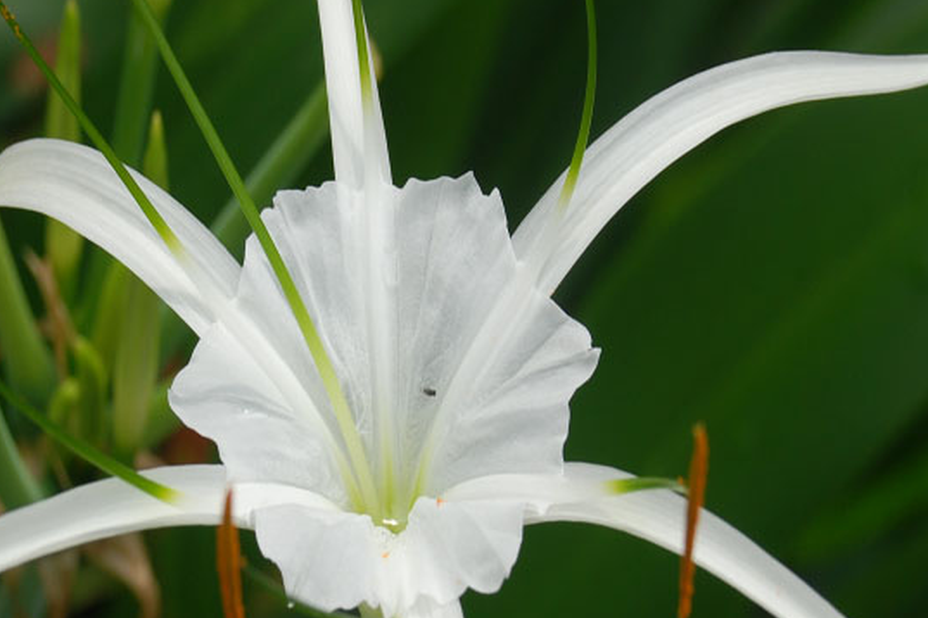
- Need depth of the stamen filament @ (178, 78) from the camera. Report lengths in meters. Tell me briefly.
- Seen from the camera, the stamen filament @ (178, 78) lies at a depth of 0.261m.
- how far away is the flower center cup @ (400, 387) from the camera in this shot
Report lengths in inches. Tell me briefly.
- The range from the camera to the flower center cup @ (400, 387) is 10.6in.
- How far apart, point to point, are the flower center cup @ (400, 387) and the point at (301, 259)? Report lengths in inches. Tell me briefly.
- The distance of the flower center cup @ (400, 387) from the point at (301, 259) is about 0.6in.
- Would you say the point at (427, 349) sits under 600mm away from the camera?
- yep
